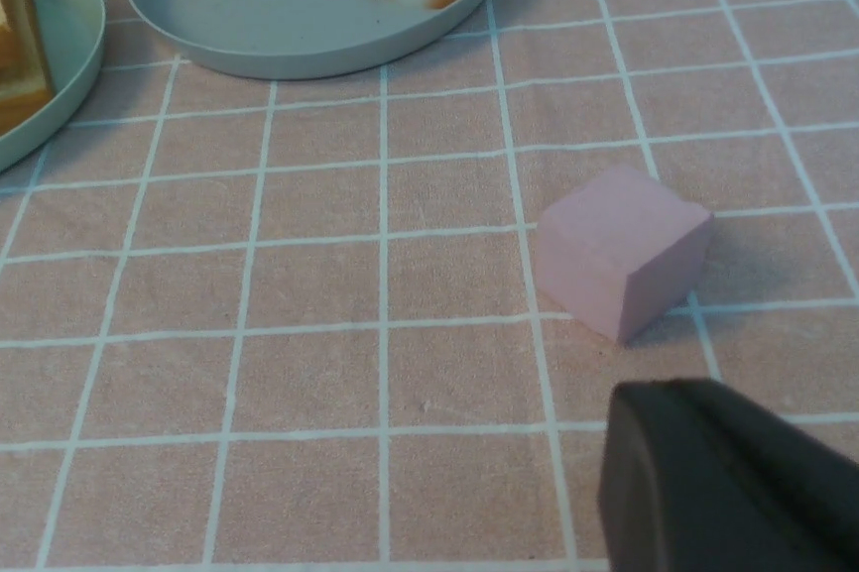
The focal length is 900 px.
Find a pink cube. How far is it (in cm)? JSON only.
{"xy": [620, 251], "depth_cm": 25.2}
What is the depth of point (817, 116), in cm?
32.6
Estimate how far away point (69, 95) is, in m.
0.38
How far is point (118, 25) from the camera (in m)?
0.45
